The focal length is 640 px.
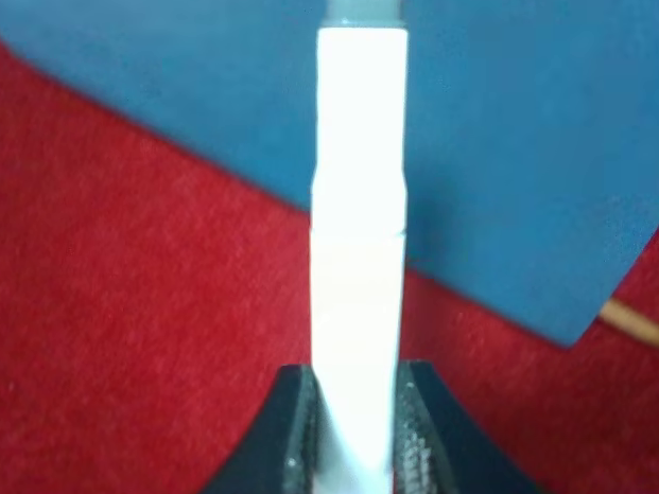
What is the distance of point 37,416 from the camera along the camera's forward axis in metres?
0.229

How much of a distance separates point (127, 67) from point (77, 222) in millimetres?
57

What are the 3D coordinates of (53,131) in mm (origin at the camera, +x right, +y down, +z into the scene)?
(-87, -36, 204)

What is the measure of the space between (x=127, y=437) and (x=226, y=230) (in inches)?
4.24

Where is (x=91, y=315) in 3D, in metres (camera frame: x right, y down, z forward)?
(-0.081, 0.023, 0.220)

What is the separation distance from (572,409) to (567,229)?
76mm

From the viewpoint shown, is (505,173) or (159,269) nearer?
(505,173)

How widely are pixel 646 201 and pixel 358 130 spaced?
0.137 metres

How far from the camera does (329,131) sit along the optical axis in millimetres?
102

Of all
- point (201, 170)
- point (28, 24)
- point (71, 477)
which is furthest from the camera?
point (201, 170)

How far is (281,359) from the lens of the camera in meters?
0.226

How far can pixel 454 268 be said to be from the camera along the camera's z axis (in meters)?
0.205

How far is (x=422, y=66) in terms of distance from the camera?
7.35 inches

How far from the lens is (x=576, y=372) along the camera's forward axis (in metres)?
0.234

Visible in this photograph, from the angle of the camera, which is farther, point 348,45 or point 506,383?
point 506,383

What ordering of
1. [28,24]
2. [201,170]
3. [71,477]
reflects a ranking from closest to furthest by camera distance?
[71,477] → [28,24] → [201,170]

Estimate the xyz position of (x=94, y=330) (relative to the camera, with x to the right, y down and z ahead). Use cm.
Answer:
(-8.1, 2.9, 22.1)

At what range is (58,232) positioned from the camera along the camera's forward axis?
0.696 feet

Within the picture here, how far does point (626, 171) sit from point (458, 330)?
0.247 ft

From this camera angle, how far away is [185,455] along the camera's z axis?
0.234 metres

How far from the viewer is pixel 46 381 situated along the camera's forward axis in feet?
0.740

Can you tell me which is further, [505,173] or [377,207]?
[505,173]

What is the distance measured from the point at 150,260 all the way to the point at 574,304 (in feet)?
0.462
